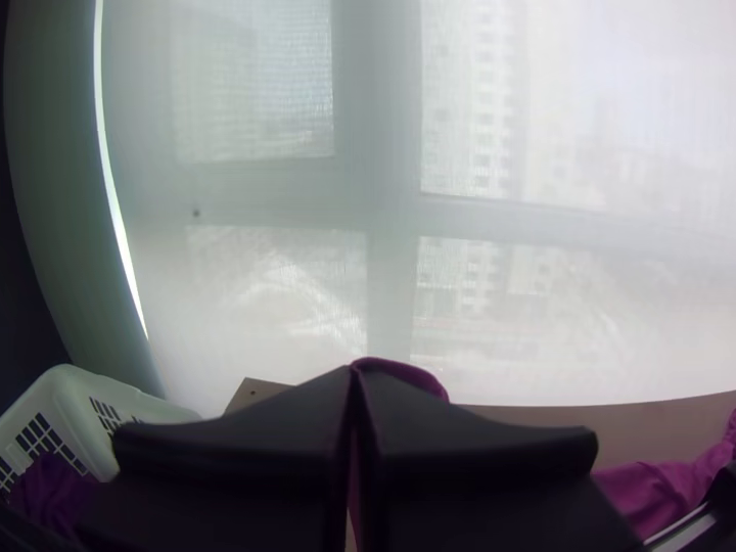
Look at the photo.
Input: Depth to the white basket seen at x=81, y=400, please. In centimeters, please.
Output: 43.4 centimeters
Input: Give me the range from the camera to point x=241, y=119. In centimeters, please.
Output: 48.4 centimeters
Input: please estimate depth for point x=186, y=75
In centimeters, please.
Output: 46.0 centimeters
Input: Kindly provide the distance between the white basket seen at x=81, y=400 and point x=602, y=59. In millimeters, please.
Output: 1011 millimeters
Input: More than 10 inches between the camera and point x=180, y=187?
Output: yes
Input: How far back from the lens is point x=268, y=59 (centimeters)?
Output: 43.9 centimeters
